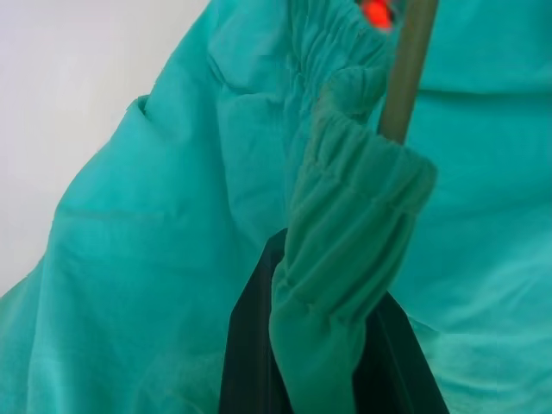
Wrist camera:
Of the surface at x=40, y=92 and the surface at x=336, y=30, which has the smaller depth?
surface at x=336, y=30
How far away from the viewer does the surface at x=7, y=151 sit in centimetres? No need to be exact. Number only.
21
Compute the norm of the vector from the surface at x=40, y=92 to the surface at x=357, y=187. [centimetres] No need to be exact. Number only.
24
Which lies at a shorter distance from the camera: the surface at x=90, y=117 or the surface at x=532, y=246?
surface at x=532, y=246
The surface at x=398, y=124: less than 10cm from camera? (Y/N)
Y
